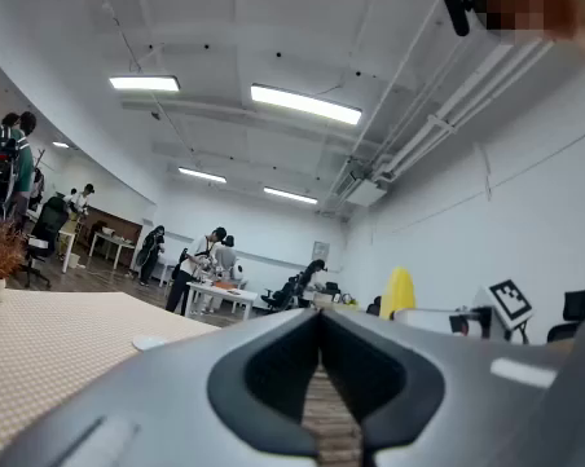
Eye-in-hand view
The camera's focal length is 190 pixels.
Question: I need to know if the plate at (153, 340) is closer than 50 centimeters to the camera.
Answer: No.

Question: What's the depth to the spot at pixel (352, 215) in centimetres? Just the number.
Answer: 534

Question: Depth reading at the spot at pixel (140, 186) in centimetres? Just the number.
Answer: 426

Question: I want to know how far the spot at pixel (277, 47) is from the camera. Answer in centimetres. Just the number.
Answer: 178

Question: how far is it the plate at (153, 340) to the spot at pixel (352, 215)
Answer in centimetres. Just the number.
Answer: 527

